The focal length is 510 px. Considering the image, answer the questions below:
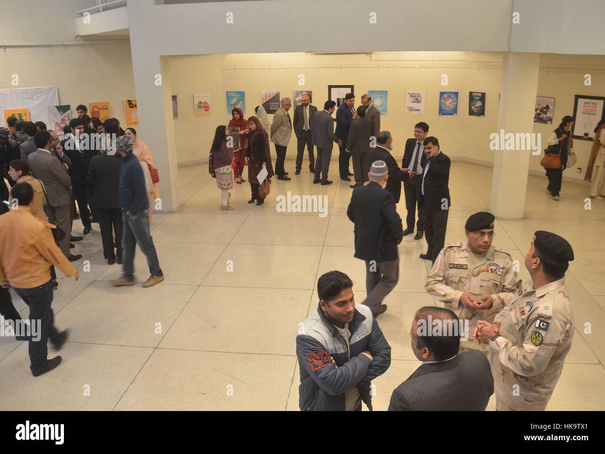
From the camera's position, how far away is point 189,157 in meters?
14.2

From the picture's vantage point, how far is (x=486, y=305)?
389 centimetres

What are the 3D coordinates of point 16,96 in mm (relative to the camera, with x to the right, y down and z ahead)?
(-6442, -2949, 11392)

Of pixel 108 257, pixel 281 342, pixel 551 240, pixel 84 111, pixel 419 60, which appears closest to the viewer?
pixel 551 240

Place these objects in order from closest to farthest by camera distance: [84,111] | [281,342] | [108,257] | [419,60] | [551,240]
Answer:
1. [551,240]
2. [281,342]
3. [108,257]
4. [84,111]
5. [419,60]

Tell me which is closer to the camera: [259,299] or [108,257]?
[259,299]

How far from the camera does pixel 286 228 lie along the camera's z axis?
30.4ft

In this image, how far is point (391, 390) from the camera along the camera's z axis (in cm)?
474

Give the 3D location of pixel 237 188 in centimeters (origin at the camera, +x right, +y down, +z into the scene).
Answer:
(-155, -91, 1201)

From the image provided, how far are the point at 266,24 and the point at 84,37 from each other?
5.75 meters

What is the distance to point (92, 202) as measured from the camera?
8.82 meters

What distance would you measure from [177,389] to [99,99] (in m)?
10.0

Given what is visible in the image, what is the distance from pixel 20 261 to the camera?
16.0 feet

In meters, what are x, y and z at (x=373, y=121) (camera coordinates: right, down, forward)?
(1.55, -2.30, 11.03)

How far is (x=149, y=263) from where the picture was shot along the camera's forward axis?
7.10 m

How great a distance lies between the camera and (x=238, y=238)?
28.9 ft

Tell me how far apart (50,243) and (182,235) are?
4.07 meters

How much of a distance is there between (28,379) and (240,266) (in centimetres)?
328

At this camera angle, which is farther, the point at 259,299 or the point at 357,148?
the point at 357,148

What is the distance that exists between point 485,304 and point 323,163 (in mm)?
8307

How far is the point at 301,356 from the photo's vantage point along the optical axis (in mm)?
3043

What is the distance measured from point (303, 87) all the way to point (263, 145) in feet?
15.0

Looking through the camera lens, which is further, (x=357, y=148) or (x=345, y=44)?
(x=357, y=148)
